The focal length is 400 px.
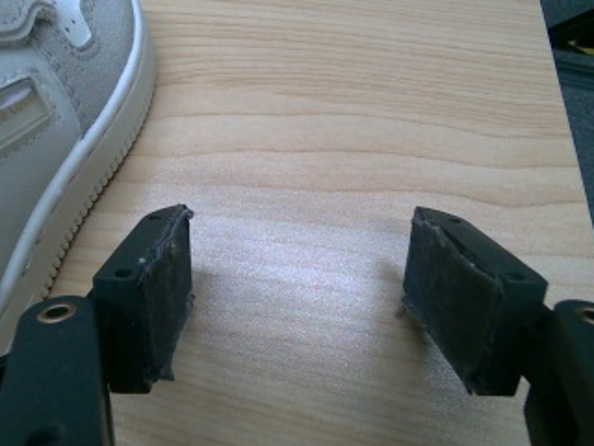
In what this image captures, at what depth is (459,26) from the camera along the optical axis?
0.168 metres

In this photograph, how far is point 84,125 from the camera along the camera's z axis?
0.105m

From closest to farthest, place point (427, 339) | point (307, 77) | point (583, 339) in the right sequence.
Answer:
point (583, 339)
point (427, 339)
point (307, 77)

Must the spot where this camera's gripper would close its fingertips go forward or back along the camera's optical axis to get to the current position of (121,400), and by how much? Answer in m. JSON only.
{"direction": "back", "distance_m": 0.022}

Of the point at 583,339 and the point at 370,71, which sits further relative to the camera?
the point at 370,71

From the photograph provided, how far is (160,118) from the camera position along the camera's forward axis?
134 millimetres

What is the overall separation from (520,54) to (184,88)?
0.129 meters

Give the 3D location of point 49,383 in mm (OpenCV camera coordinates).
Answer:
(-31, 20, 47)

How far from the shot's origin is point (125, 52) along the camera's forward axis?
120 millimetres

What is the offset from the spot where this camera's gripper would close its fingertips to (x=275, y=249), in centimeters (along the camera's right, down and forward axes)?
(-0.6, 0.1, 0.1)

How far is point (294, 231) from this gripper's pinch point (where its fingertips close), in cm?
0.6

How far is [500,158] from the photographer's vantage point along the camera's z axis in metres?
0.136

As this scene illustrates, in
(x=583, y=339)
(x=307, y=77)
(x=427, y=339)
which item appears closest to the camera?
(x=583, y=339)

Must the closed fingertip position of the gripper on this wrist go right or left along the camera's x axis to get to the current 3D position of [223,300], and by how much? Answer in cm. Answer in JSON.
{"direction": "left", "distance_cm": 2.0}

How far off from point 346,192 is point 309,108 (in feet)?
0.117

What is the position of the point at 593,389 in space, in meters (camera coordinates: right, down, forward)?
(0.036, 0.020, 0.051)

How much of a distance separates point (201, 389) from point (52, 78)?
8.5 cm

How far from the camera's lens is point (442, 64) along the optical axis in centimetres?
15.6

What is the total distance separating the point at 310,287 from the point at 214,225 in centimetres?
3.3

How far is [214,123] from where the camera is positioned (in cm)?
13.5

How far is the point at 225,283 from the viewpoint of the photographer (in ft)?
0.356

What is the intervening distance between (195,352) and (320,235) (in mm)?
47

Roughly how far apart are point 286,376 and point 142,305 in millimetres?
48

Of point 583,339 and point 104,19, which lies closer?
point 583,339

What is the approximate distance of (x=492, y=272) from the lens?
6.8cm

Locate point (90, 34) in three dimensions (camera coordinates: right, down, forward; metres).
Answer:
(-0.058, -0.053, 0.109)
